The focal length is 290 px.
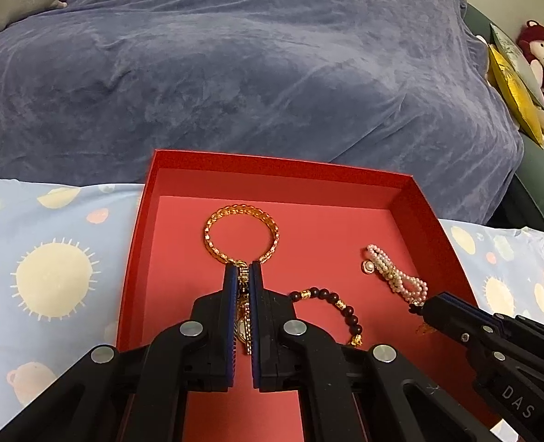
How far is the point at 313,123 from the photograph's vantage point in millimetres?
621

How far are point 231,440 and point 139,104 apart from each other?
0.617 m

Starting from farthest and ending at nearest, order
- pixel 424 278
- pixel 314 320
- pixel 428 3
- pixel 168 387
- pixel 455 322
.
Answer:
1. pixel 428 3
2. pixel 424 278
3. pixel 314 320
4. pixel 455 322
5. pixel 168 387

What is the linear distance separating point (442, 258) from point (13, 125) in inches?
34.94

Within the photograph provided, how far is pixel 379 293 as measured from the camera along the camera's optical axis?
222mm

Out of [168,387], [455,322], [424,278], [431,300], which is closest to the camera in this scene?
[168,387]

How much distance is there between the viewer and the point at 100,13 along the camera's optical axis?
545mm

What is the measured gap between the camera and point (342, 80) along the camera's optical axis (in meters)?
0.591

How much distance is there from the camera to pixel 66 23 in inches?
18.25

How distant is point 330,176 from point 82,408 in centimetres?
23.6

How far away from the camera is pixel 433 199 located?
79.0 centimetres

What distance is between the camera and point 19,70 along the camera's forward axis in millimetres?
404

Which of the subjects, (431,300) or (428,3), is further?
(428,3)

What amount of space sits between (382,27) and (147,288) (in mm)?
1113

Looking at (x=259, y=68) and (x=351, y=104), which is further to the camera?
(x=351, y=104)

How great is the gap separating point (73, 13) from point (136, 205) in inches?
33.09

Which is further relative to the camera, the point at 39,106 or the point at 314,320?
the point at 39,106

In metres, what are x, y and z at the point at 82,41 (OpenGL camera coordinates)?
(-0.418, 0.400, -0.444)

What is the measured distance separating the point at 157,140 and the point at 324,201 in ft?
1.568

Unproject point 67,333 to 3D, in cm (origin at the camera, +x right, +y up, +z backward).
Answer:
(-12.8, -7.5, -13.8)

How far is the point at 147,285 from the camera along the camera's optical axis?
0.588 feet

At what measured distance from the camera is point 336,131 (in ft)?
2.100

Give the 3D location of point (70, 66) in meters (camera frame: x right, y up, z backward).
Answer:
(-0.436, 0.336, -0.445)
